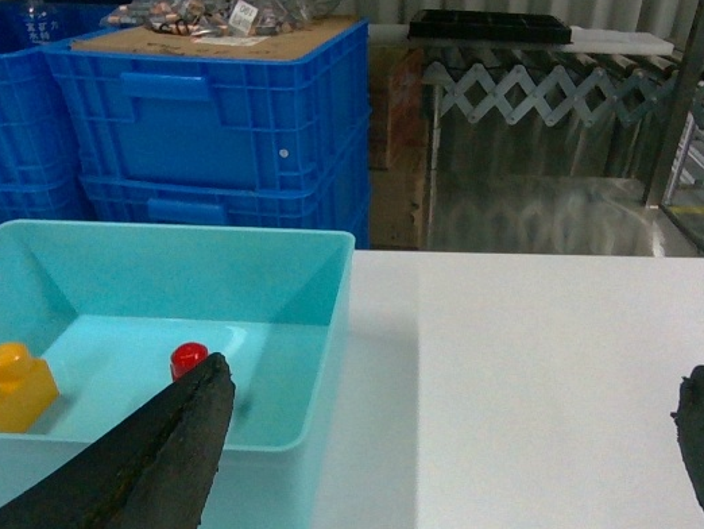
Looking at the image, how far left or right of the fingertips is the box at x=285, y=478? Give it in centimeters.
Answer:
Roughly 7.1 cm to the left.
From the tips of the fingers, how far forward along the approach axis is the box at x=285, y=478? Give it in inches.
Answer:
I'd say 4.5 in.
